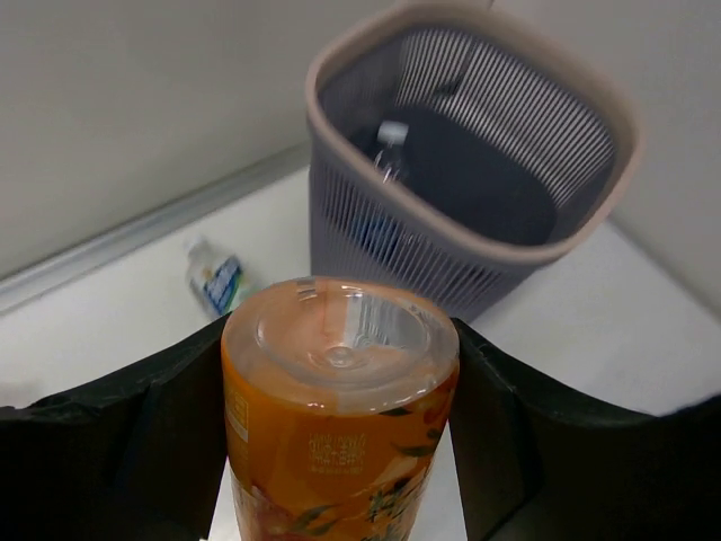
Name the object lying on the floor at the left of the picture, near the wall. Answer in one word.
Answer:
Bottle
What's the range from the camera to point (371, 468) in inches?
Answer:
Roughly 3.8in.
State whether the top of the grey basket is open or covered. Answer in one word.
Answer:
Open
Can you tell how far point (143, 390) is from the camera in inches?
Answer:
Roughly 3.2in.
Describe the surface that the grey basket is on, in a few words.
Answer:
A plain white surface
How far is the bin at (389, 152) from me, looking through this camera in inches?
Answer:
Roughly 19.6in.
